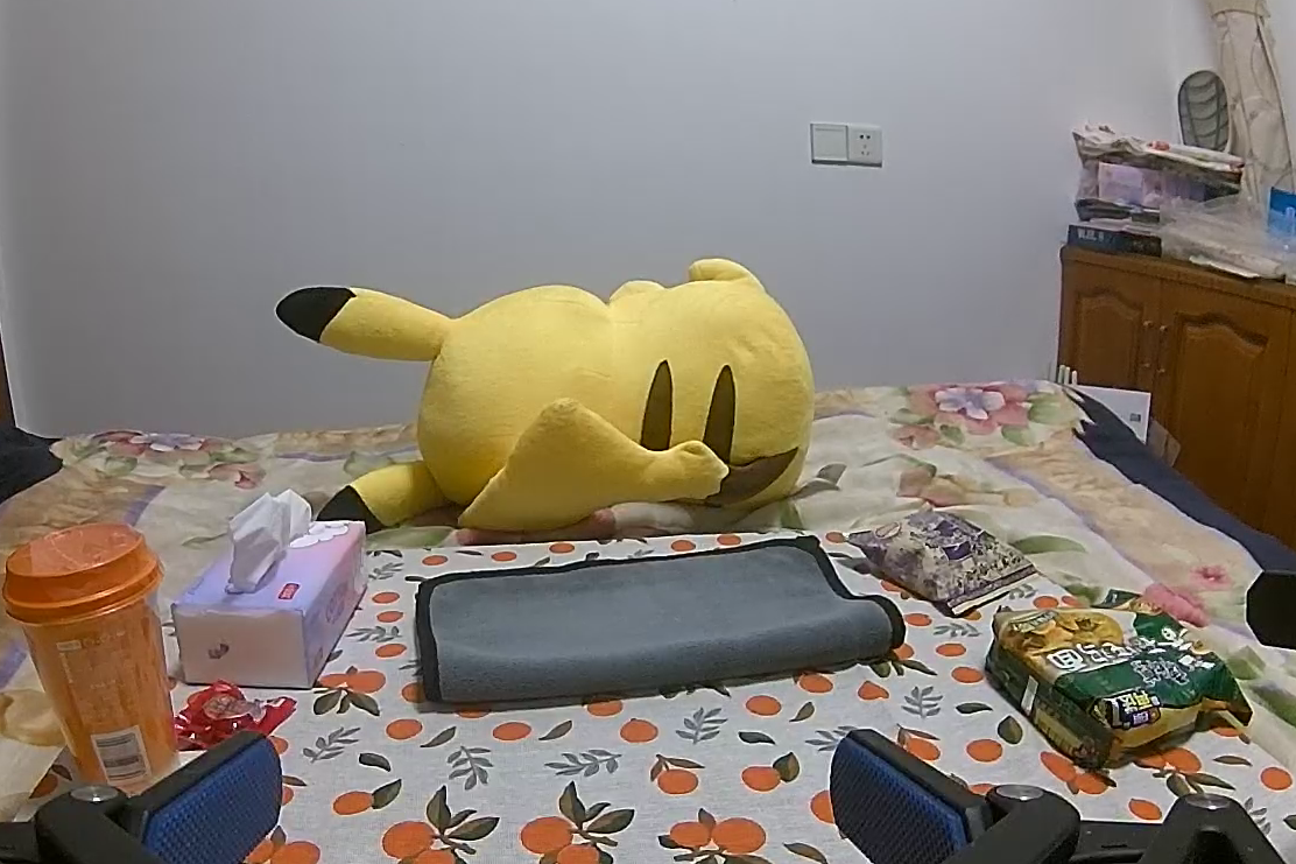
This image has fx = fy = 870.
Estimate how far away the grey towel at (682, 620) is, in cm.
55.6
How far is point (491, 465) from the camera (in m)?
0.784
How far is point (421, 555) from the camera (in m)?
0.723
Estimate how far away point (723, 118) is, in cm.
168.6
